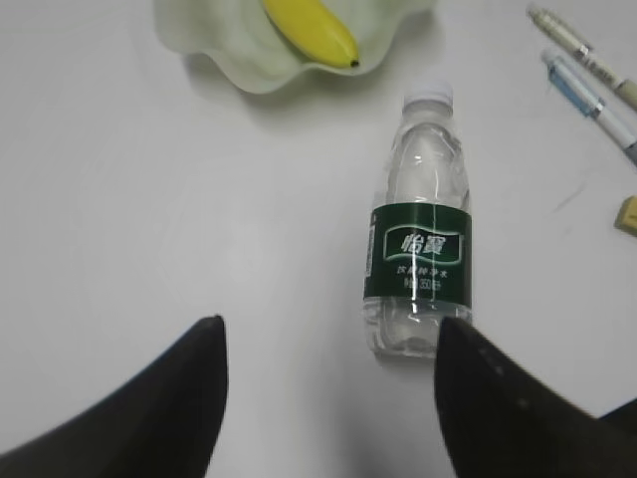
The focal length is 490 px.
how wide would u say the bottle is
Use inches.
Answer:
around 2.2 in
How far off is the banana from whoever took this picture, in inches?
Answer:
around 13.1 in
